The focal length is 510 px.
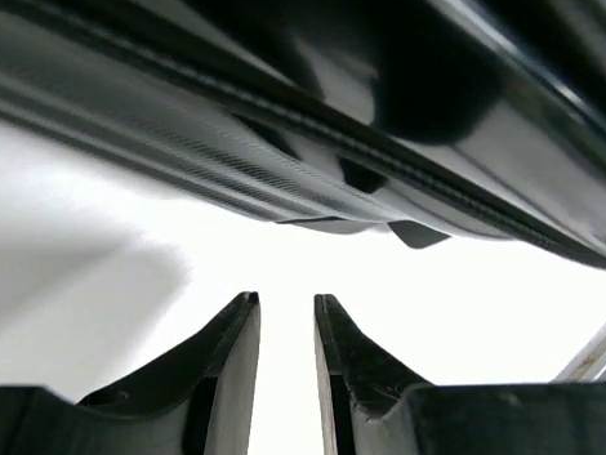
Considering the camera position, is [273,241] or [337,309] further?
[273,241]

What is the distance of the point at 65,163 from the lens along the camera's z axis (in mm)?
149

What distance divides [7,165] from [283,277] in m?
0.10

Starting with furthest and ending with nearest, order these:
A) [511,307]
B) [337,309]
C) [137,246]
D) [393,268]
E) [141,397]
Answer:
[511,307], [393,268], [137,246], [337,309], [141,397]

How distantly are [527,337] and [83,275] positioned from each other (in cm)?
26.2

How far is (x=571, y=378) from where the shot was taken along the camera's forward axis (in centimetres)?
33.9

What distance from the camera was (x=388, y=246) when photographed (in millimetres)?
233

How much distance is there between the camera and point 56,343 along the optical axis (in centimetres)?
14.5

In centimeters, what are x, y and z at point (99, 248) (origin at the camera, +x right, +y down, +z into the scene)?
(-6.2, 0.6, 15.4)

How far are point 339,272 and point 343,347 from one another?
115 mm

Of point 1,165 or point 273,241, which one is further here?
point 273,241

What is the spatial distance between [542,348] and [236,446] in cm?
27.1

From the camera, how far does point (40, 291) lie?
14.3 centimetres

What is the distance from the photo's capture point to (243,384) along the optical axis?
116 millimetres

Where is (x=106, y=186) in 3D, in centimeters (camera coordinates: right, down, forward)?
(-6.1, -1.3, 15.6)

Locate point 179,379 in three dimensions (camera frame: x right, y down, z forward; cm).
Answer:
(-2.0, 2.5, 8.3)

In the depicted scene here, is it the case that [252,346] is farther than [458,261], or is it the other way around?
[458,261]

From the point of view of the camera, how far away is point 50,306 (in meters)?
0.14

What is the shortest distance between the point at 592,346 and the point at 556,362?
5.4 centimetres

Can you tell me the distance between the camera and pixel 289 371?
0.638 ft

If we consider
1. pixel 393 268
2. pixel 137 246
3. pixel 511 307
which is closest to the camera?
pixel 137 246

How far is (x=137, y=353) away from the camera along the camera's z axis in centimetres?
15.9

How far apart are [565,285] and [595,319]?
2.14 inches
